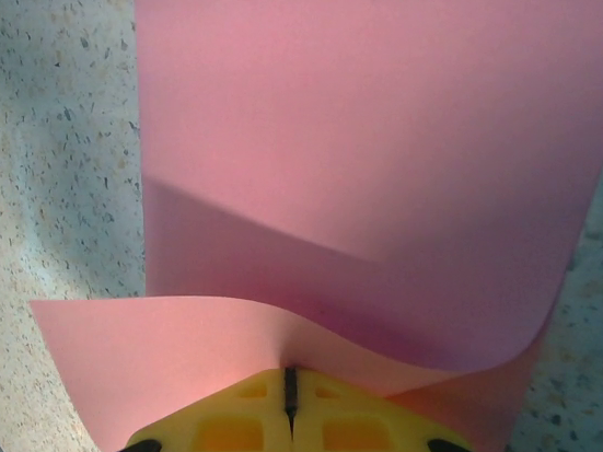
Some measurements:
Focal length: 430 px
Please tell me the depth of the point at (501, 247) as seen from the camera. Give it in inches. 2.7
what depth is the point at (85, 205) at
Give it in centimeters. 14.8
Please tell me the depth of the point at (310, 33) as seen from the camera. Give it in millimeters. 81
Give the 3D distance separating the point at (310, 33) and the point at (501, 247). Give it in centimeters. 5.1
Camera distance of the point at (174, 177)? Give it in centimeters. 11.4
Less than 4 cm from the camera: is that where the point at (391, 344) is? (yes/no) no
